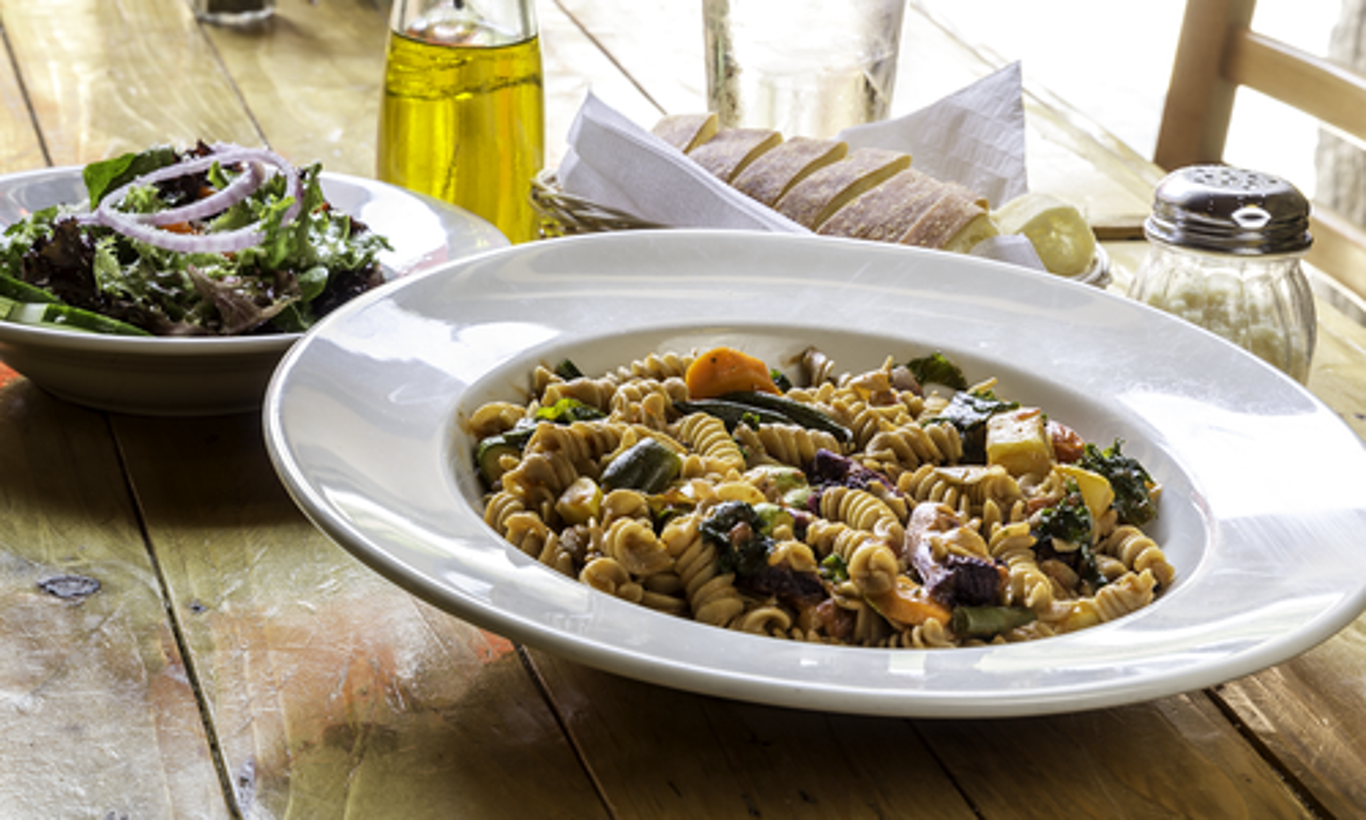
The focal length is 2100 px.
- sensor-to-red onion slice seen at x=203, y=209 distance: 31 inches
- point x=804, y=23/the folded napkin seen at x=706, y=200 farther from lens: Point x=804, y=23
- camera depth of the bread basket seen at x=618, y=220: 34 inches
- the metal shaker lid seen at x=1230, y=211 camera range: 31 inches
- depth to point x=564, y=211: 34 inches
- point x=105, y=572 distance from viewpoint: 26 inches
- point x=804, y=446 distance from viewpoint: 27 inches
